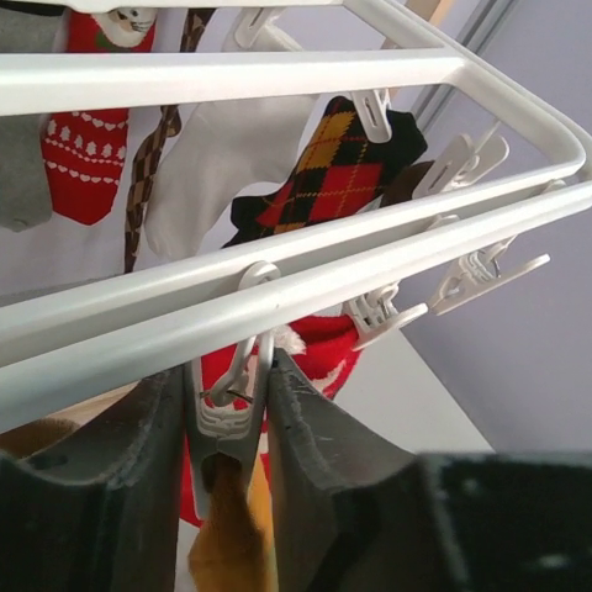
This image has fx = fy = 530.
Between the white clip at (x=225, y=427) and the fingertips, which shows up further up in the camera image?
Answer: the fingertips
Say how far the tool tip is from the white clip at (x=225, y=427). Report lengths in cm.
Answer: 3.0
